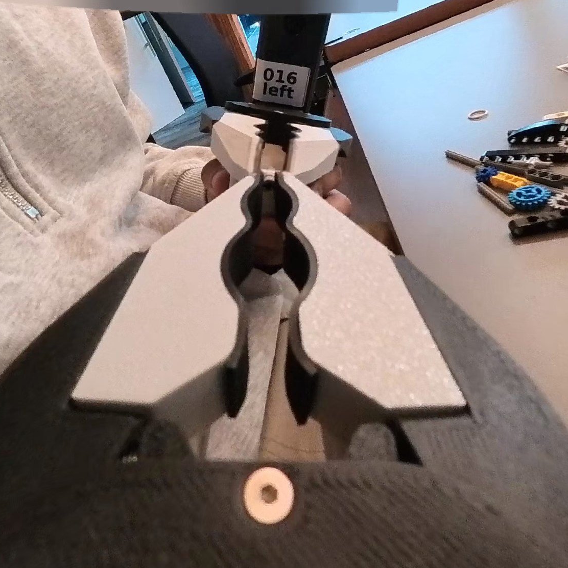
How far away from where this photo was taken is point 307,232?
10.1 cm

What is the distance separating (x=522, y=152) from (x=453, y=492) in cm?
29.2

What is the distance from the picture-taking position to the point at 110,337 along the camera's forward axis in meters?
0.08

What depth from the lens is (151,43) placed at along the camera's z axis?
4185 millimetres

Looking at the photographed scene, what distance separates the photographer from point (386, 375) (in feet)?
0.24

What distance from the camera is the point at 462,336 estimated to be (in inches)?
3.11

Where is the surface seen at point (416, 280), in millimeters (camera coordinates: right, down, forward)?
(28, -2, 90)

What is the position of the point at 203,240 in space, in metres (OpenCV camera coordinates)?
(-0.019, -0.011, 0.098)

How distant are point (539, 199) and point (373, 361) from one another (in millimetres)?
223

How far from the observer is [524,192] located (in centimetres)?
24.8

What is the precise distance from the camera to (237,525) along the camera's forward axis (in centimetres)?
5.3

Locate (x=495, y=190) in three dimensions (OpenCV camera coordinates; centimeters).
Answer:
(14.2, -6.5, 27.3)

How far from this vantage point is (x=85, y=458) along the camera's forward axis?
0.202 ft

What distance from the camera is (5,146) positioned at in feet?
0.58
